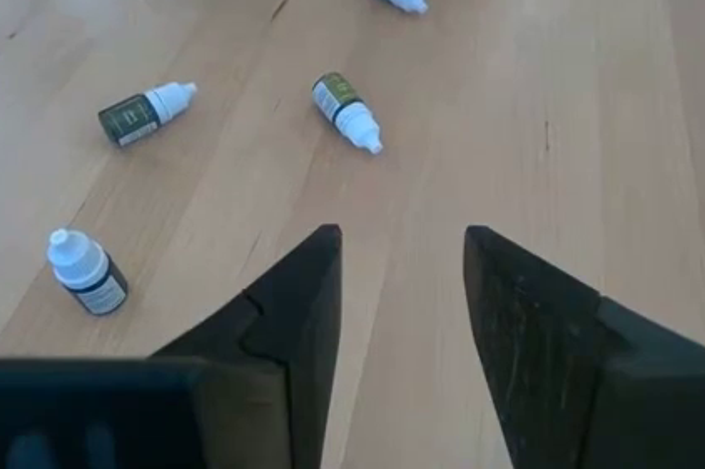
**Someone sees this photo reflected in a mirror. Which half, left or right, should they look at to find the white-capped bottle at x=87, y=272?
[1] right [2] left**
[1] right

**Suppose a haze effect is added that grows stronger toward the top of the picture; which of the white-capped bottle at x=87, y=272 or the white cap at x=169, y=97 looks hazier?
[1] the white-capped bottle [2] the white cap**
[2] the white cap

